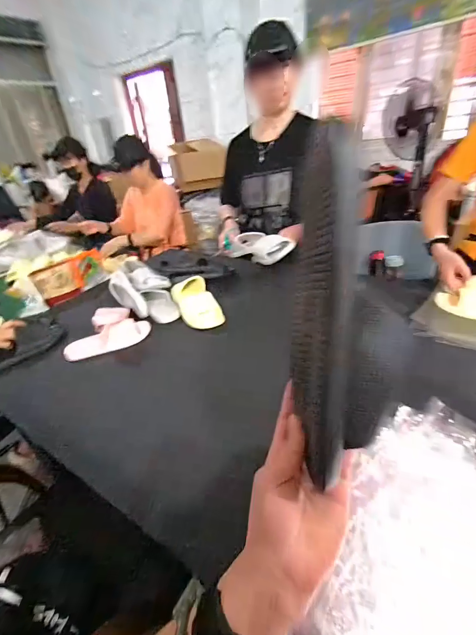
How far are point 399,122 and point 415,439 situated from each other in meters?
2.60

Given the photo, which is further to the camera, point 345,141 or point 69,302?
point 345,141

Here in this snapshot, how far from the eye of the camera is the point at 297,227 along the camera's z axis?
4.527ft

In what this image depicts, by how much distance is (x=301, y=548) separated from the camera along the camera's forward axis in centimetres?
22.6

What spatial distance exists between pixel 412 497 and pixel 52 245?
2.04 metres

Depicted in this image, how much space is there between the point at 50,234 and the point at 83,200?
0.79 m

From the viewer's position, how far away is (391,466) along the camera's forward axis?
45.4cm

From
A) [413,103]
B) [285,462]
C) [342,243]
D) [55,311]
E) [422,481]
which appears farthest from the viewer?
[413,103]

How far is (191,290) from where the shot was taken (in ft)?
3.36

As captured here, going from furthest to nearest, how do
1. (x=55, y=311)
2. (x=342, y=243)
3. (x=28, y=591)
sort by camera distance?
(x=342, y=243), (x=55, y=311), (x=28, y=591)

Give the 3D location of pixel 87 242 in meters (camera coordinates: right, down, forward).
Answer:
(-0.853, -0.418, 1.696)

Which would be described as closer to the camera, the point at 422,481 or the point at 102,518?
the point at 422,481

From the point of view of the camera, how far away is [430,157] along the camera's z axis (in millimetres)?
2332

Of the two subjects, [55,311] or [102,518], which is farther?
[55,311]

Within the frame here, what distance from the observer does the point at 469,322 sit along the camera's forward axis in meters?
0.71

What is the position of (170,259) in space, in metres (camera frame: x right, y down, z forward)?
(-0.282, -0.238, 1.252)

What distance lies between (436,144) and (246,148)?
1.85m

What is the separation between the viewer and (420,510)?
39.7 cm

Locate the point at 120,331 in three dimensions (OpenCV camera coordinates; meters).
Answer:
(-0.353, 0.043, 0.899)

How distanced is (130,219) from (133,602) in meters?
1.74

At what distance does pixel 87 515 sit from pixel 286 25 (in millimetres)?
1448

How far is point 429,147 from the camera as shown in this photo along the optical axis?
228.3 centimetres

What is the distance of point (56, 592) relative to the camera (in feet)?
2.00
